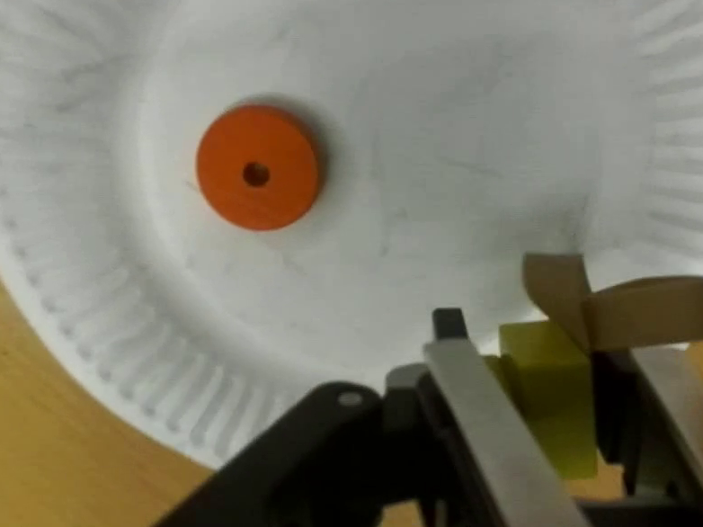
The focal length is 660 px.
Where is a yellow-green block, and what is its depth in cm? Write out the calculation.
Pixel: (564, 383)
Opposite edges: (514, 324), (597, 452)
Size in the image = √((597 - 514)² + (452 - 324)²) = 153 px
Actual size ≈ 3.1 cm
Depth = focal length · actual size / size in the image = 660 · 3.1 / 153 = 13.4 cm
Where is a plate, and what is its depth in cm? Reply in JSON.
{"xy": [451, 114], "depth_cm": 19.9}
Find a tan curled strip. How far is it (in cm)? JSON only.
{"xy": [649, 313], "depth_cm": 12.2}
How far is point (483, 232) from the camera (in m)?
0.211
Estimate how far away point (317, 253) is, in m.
0.213
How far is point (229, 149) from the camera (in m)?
0.192
